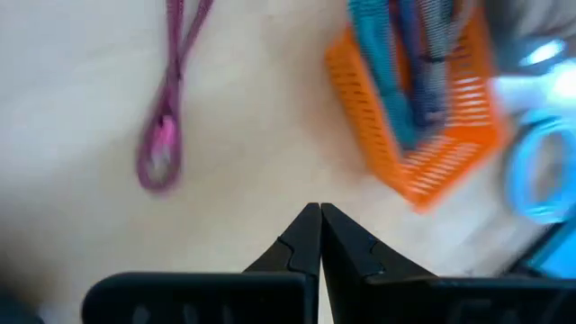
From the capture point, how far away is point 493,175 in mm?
341

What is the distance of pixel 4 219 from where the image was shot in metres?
0.168

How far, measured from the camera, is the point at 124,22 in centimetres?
17.3

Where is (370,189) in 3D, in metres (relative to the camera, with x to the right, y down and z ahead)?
(0.074, 0.023, 0.271)

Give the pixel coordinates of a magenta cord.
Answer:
(164,143)

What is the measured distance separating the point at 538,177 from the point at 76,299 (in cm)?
51.0

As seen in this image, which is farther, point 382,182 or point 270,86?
point 382,182

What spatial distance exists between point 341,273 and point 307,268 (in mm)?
18

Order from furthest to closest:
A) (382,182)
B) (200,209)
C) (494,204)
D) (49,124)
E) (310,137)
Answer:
(494,204) → (382,182) → (310,137) → (200,209) → (49,124)

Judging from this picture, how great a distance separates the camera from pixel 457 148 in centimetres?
25.3

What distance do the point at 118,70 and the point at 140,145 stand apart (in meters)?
0.047

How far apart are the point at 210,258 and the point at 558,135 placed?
0.455m

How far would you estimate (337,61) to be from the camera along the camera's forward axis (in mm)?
219

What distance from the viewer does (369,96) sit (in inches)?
7.87

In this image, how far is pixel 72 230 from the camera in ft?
0.597

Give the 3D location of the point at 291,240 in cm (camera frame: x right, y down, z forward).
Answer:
(0.0, 1.9, 7.4)

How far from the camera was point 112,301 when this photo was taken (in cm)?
3.6

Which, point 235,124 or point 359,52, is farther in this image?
point 235,124
